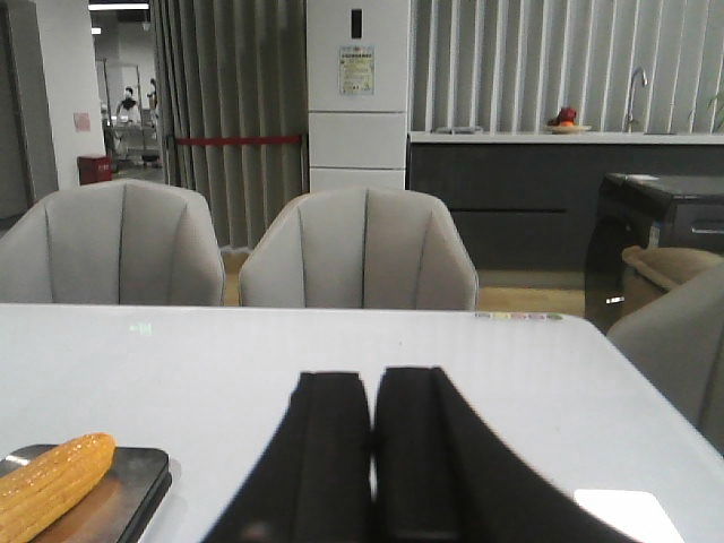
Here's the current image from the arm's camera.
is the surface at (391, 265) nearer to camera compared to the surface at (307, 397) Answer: no
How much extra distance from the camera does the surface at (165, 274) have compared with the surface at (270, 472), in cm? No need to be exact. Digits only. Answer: 111
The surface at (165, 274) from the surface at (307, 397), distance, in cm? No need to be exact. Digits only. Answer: 116
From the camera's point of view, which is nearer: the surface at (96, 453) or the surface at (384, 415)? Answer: surface at (384, 415)
